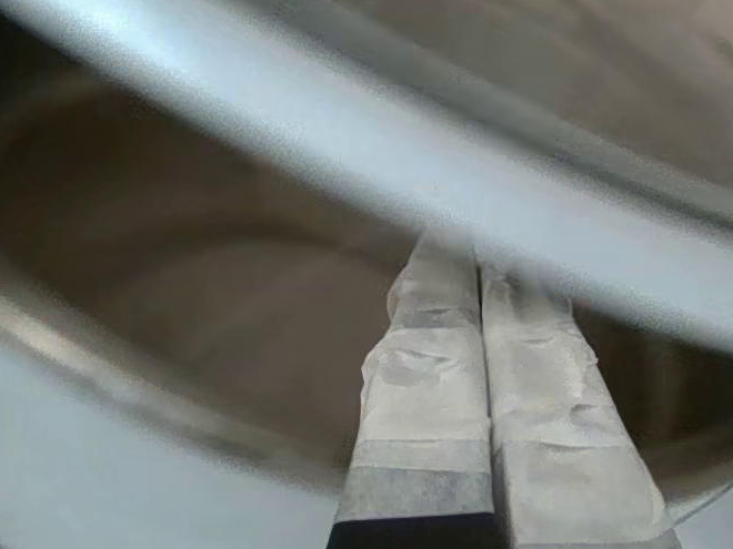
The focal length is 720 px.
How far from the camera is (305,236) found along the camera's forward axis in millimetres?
306

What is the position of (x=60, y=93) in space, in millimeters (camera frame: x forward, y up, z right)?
(265, 65, -110)

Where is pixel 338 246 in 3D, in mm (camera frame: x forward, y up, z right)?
(307, 12, -12)

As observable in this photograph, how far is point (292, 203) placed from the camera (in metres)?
0.31

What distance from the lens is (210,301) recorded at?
0.27m

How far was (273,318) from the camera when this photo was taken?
27.3cm

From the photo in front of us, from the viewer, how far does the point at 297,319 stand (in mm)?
276

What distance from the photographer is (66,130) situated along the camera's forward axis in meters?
0.27

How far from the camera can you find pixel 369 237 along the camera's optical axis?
0.31 m

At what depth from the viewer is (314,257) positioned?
300 mm

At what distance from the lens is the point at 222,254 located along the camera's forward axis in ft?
0.95
